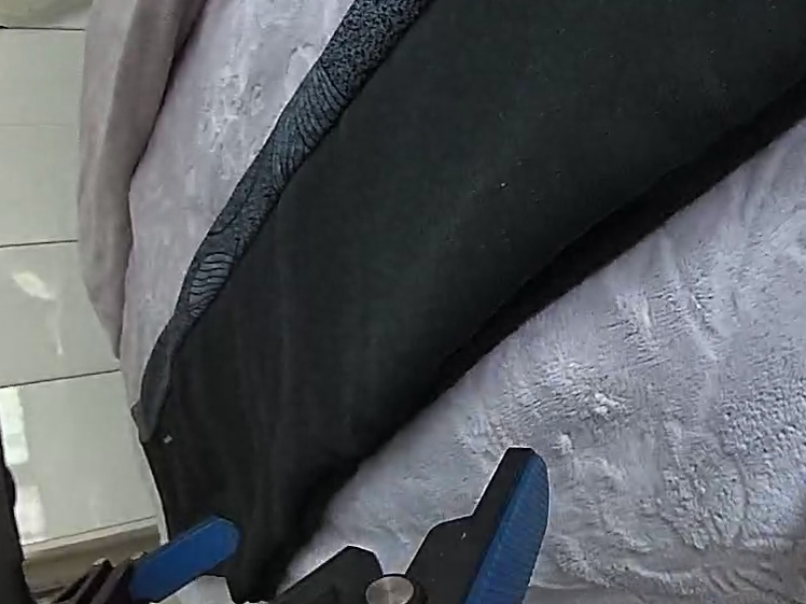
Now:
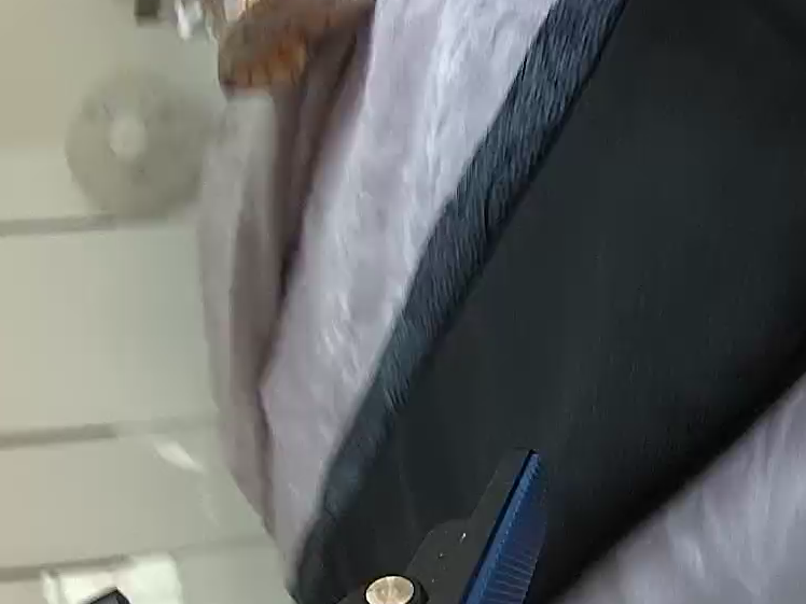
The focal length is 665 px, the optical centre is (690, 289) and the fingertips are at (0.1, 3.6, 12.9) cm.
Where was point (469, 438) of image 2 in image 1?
[369, 209]
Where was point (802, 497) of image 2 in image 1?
[785, 245]
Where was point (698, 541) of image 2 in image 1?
[648, 300]
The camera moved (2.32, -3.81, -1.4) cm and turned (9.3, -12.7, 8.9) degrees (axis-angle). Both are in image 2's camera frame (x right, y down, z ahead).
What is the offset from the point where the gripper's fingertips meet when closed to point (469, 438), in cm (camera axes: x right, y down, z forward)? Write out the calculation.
In image 1: (369, 209)
Lens distortion: too large to triangulate
Depth ≈ 24.3 cm
Right of the camera ≈ -8.6 cm
Down from the camera ≈ 5.8 cm
From the fingertips = (right, down, depth) - fingertips = (-8.6, 5.8, 24.3) - (0.1, 3.6, 12.9) = (-8.7, 2.2, 11.4) cm
Between the fingers? no
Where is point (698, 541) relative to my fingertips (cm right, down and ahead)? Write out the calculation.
In image 1: (648, 300)
Lens distortion: too large to triangulate
Depth ≈ 15.9 cm
Right of the camera ≈ 0.2 cm
Down from the camera ≈ 6.3 cm
From the fingertips = (right, down, depth) - fingertips = (0.2, 6.3, 15.9) - (0.1, 3.6, 12.9) = (0.1, 2.7, 3.0) cm
Between the fingers? no
